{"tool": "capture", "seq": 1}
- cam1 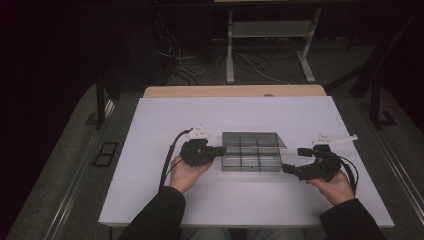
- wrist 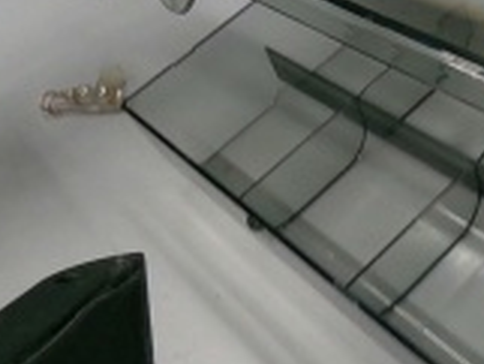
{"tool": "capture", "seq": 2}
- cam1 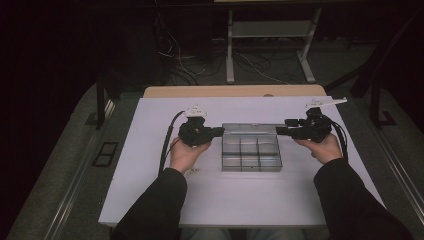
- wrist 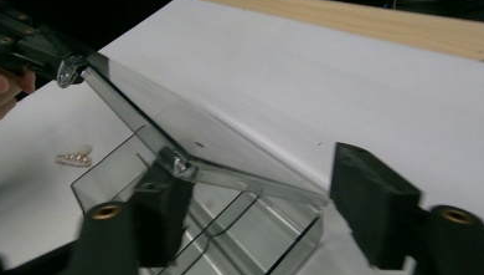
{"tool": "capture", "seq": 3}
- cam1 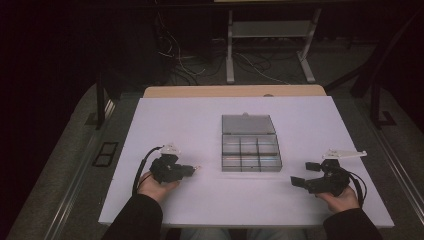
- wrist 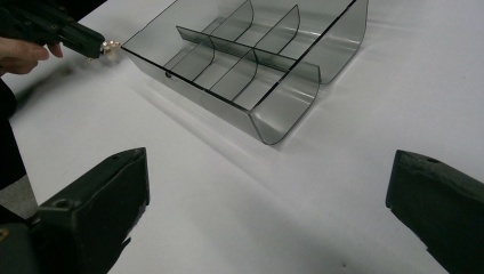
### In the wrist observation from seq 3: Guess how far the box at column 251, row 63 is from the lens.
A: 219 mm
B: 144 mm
A: 219 mm

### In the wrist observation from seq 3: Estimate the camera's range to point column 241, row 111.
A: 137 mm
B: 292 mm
A: 137 mm

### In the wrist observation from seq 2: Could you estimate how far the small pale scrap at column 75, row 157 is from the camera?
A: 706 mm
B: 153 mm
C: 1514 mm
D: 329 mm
D: 329 mm

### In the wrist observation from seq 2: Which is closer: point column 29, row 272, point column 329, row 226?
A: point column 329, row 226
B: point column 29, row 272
B: point column 29, row 272

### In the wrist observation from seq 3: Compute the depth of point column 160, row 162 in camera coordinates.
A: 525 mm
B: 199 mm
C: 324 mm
B: 199 mm

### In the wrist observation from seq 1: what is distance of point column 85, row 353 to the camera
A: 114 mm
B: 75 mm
B: 75 mm

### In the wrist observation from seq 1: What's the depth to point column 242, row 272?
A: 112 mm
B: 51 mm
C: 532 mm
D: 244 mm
D: 244 mm

